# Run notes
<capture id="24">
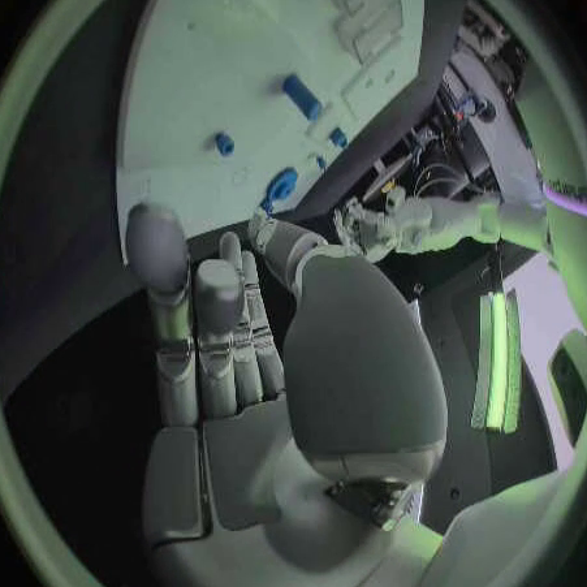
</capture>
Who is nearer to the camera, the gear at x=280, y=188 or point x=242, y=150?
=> That would be point x=242, y=150.
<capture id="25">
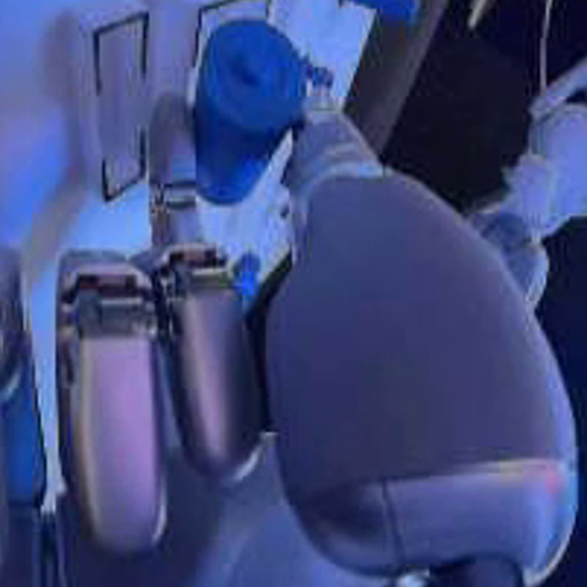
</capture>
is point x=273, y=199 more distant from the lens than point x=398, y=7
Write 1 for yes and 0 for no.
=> 1
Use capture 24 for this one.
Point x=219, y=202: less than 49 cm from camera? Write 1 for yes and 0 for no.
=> 1
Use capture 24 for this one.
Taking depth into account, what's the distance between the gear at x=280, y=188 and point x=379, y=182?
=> Close to 160.7 cm.
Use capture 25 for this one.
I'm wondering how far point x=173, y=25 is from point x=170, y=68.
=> Just about 1.4 cm.
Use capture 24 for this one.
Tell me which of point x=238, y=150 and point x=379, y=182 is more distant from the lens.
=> It's point x=379, y=182.
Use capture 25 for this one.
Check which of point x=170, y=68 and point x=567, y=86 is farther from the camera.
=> Point x=567, y=86 is further.
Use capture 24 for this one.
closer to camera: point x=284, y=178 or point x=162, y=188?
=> The closer one is point x=162, y=188.
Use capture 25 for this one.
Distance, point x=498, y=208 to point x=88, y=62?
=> It's about 37.6 cm.
